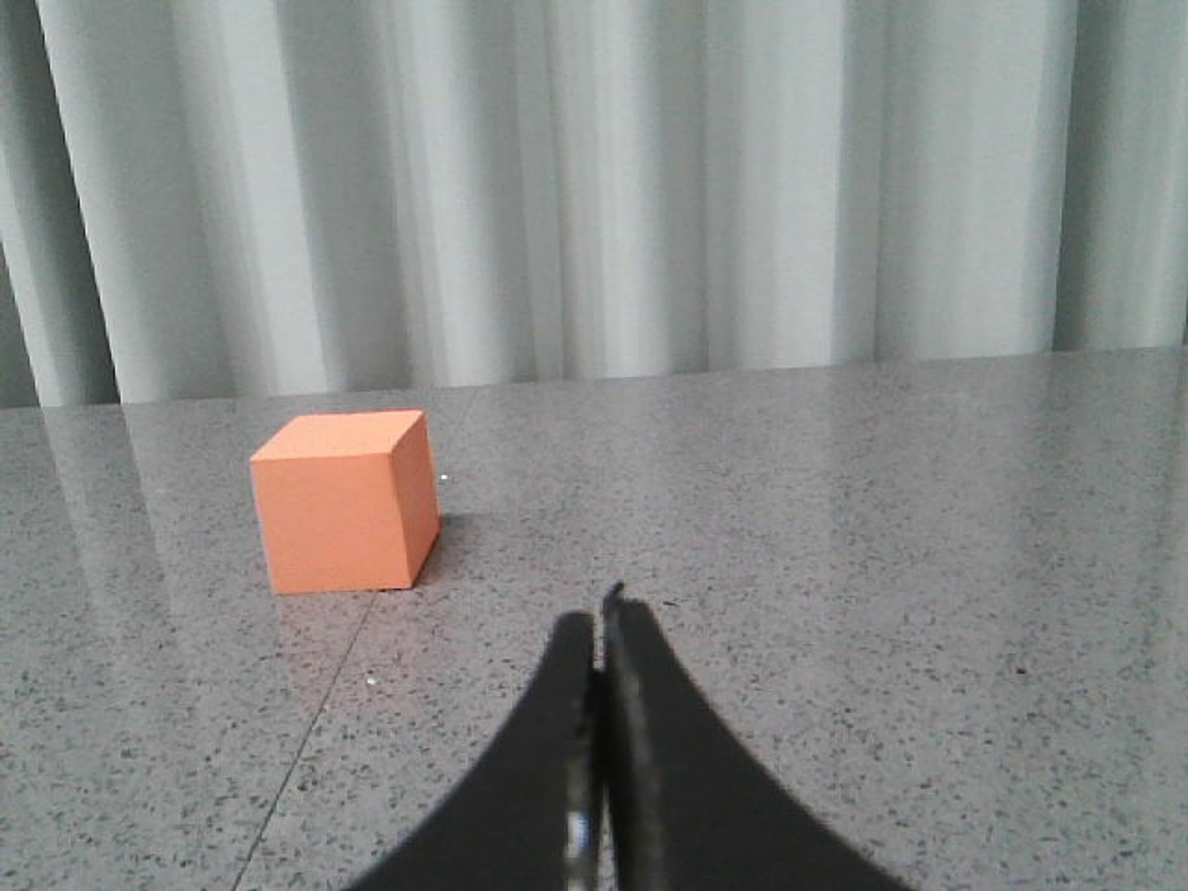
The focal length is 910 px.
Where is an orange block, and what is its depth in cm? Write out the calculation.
Pixel: (340, 481)
Edge pixels: (256, 506), (434, 497)
Span in the image = √((434 - 256)² + (506 - 497)²) = 178 px
True span ≈ 8.1 cm
Depth = focal length · true span / span in the image = 910 · 8.1 / 178 = 41.4 cm
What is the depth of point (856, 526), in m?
0.425
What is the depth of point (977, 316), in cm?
71.9
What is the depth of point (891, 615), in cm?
34.9
